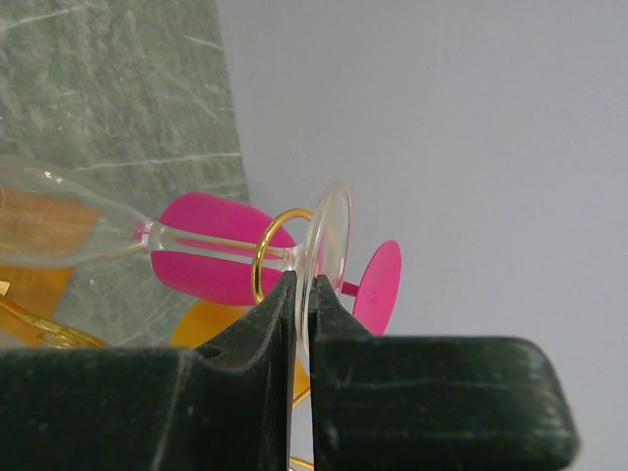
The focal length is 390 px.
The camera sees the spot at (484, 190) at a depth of 16.9 inches.
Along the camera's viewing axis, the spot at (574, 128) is 14.0 inches out.
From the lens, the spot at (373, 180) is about 19.6 inches away.
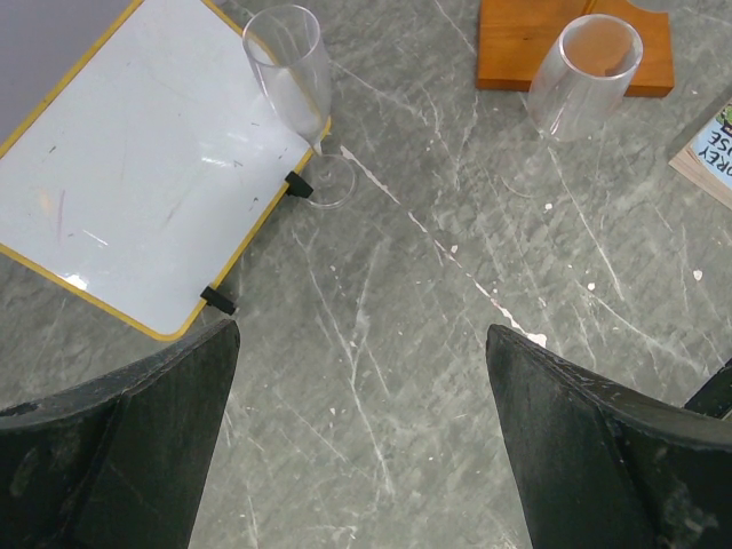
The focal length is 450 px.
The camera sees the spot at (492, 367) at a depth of 5.6 inches.
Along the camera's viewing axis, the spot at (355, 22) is 22.0 inches out.
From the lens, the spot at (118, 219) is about 16.1 inches away.
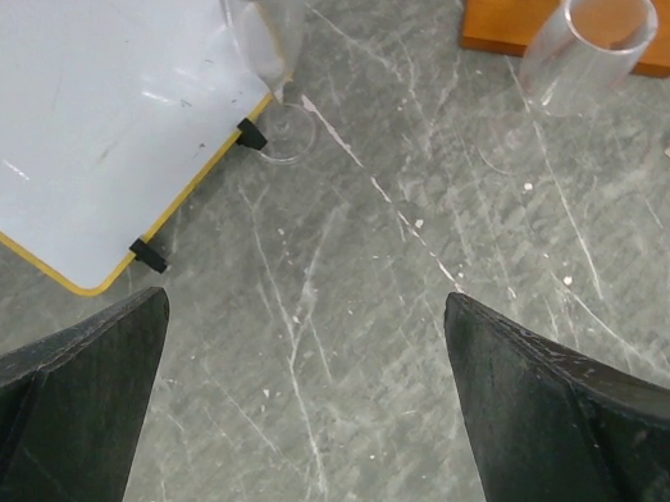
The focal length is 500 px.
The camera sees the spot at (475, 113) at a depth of 19.8 inches.
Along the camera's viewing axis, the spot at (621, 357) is 17.5 inches out.
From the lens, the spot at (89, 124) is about 15.8 inches away.
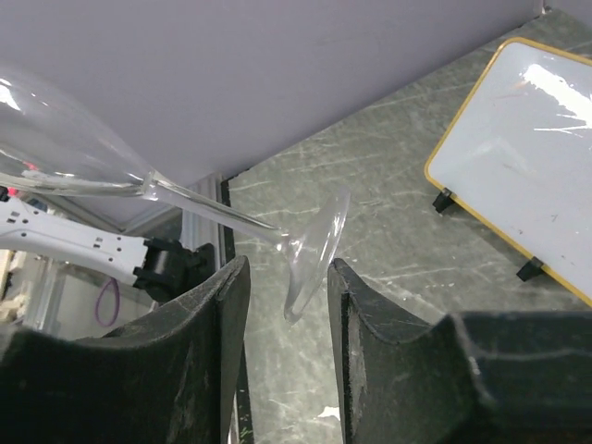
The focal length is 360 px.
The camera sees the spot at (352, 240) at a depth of 22.9 inches.
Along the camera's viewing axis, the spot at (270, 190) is 28.6 inches out.
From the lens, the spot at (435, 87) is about 26.4 inches away.
